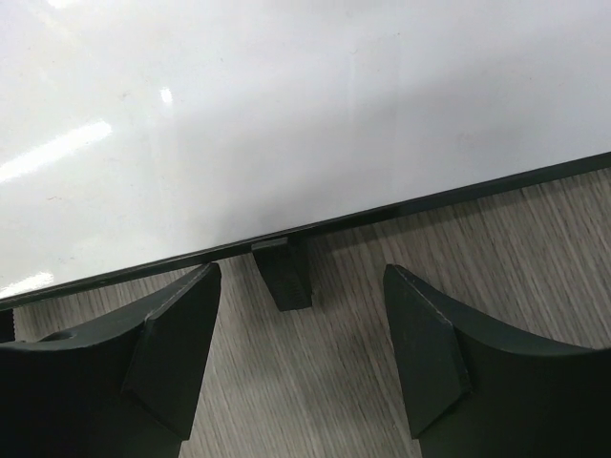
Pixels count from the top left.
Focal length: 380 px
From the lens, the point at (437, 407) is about 9 cm away.
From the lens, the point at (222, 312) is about 17 cm away.
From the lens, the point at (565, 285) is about 14 cm away.
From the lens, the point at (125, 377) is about 7 cm away.
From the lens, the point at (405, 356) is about 12 cm away.
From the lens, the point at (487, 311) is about 14 cm away.
